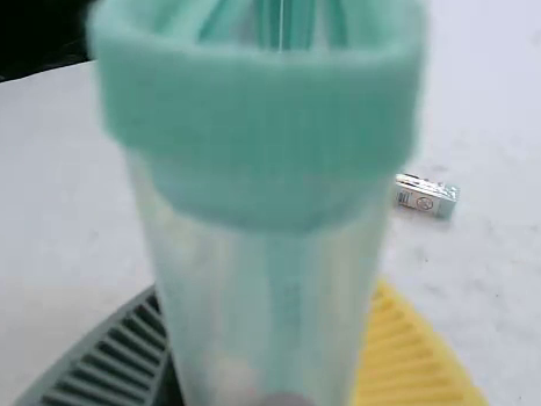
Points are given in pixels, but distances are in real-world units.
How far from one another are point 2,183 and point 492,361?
12.03 inches

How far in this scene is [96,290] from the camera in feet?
0.92

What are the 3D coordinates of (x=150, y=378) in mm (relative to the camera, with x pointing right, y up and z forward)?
(-21, -30, 91)

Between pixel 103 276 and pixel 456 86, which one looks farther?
pixel 456 86

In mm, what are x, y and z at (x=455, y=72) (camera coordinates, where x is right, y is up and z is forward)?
(159, 113, 458)

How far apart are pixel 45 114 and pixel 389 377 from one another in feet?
1.21

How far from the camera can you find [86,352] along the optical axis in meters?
0.10

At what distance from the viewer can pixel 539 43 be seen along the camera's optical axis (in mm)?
498

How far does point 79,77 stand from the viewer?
0.43m

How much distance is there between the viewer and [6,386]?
24.0 cm

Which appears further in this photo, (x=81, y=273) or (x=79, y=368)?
(x=81, y=273)

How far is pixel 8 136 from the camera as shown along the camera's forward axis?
37.4cm

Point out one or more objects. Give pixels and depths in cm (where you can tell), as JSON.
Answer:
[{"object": "small stick", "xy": [425, 195], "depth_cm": 32.4}, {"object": "pouch", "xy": [264, 124]}]

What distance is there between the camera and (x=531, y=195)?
34.6 centimetres

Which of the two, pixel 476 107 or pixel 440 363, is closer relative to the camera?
pixel 440 363

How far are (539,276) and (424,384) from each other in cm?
24.1

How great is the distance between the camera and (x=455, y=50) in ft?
1.60
